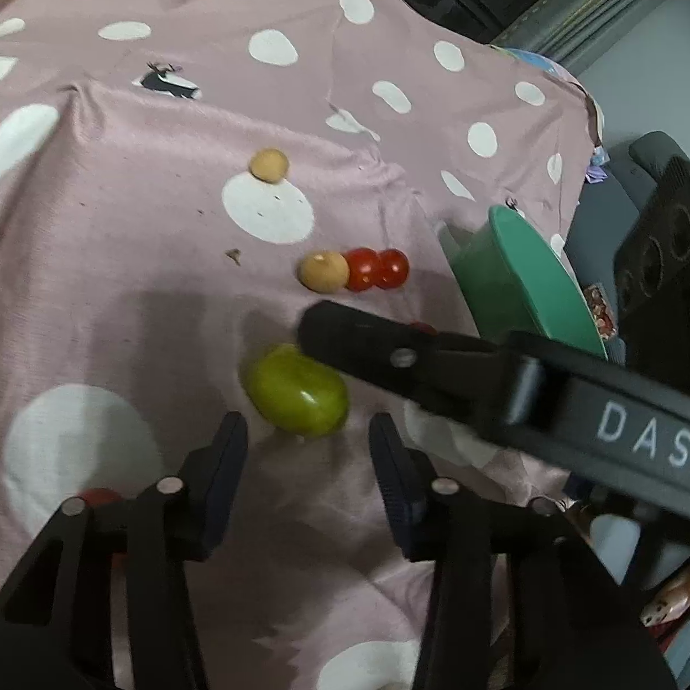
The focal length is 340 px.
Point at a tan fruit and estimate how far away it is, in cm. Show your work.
Location: (324, 271)
Edges: (296, 272), (349, 272)
Apparent span = 349 − 296 = 53 px
Real span ≈ 3.0 cm
Depth = focal length × real span / apparent span = 340 × 3.0 / 53 = 19.2 cm
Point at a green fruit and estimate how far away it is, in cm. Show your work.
Location: (297, 391)
Edges: (249, 363), (344, 424)
Apparent span = √((344 − 249)² + (424 − 363)²) = 113 px
Real span ≈ 4.7 cm
Depth = focal length × real span / apparent span = 340 × 4.7 / 113 = 14.1 cm
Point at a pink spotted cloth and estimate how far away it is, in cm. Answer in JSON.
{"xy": [91, 250], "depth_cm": 14.1}
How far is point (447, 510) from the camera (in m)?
0.070
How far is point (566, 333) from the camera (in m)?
0.300
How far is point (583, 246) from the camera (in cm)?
58.9
